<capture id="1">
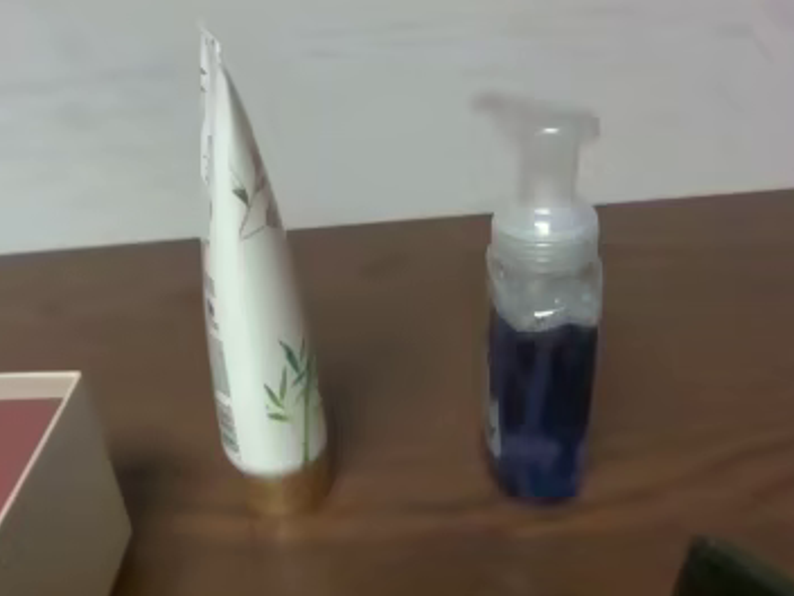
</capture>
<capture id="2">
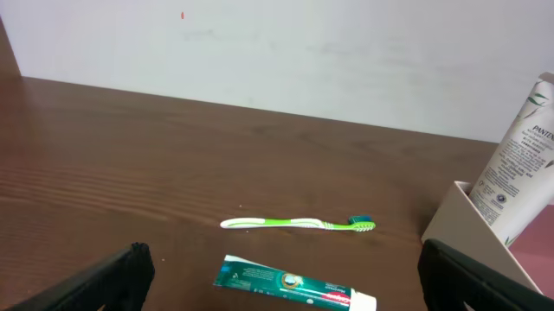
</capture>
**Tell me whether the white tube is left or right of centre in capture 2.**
right

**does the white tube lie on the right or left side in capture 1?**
left

